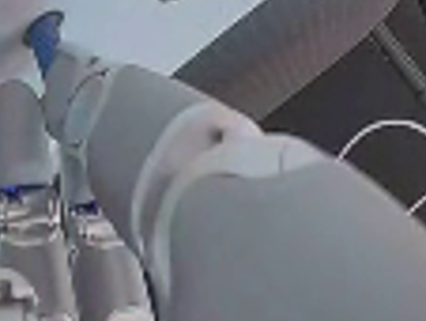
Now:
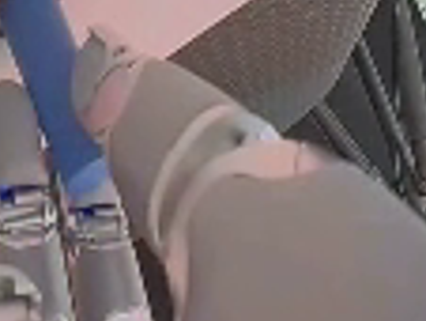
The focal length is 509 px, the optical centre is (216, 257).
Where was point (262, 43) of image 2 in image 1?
out of view
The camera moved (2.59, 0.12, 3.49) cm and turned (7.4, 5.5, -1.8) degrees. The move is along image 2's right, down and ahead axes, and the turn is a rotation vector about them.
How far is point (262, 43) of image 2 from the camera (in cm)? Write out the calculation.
Same point in image 1: out of view, so can't triangulate
Estimated depth ≈ 29.2 cm
